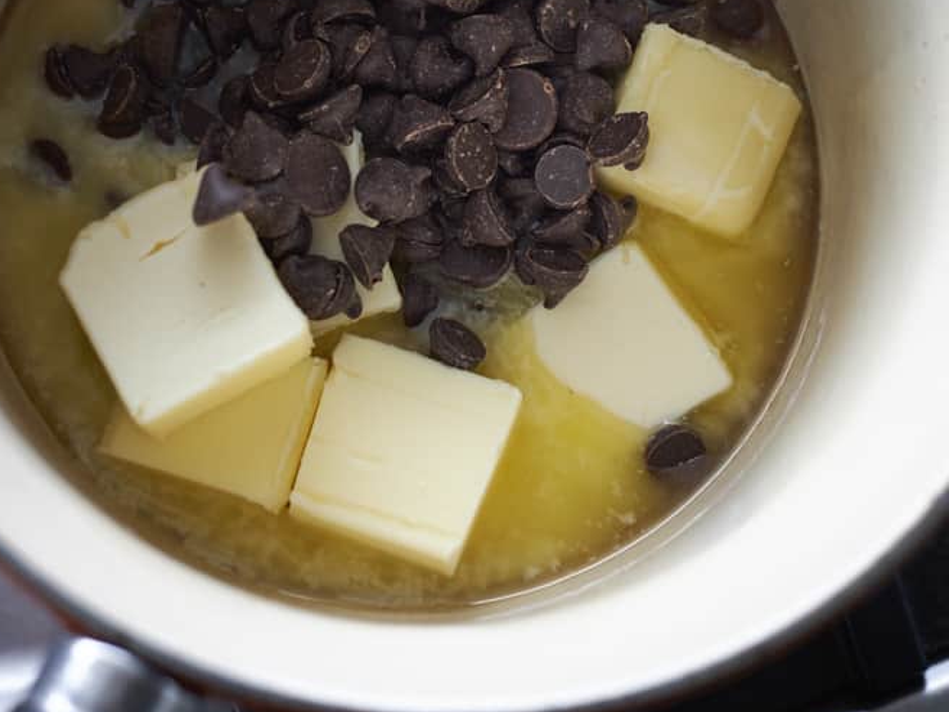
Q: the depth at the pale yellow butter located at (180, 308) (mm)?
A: about 407 mm
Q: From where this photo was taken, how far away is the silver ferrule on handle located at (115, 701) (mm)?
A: about 317 mm
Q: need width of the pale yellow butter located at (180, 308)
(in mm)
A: about 36 mm
